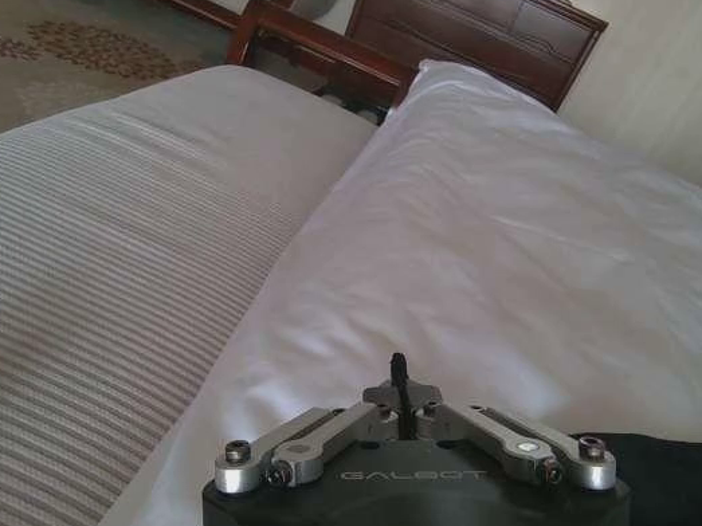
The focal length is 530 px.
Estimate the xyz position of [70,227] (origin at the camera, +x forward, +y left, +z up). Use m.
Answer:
(0.591, 0.308, 0.039)

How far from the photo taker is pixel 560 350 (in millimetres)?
394

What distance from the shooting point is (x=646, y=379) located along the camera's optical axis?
15.96 inches

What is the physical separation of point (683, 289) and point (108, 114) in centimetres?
85.3

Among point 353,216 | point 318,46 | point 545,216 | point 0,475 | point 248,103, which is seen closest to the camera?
point 0,475

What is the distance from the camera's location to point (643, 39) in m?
2.82

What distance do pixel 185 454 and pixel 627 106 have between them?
3.35 metres

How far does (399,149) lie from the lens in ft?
2.40

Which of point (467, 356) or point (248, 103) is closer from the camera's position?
point (467, 356)

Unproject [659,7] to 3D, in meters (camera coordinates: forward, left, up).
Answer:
(2.743, -1.624, 1.346)

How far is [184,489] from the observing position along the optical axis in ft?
0.78

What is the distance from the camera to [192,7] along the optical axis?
2.56 m

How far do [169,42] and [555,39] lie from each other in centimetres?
189.5

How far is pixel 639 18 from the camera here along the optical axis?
109.67 inches

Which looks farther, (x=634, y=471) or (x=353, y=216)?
(x=353, y=216)

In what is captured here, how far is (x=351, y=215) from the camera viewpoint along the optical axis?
1.725 ft

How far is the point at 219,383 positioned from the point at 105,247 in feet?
1.07

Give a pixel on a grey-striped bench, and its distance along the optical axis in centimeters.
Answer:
(86, 282), 53.3 centimeters
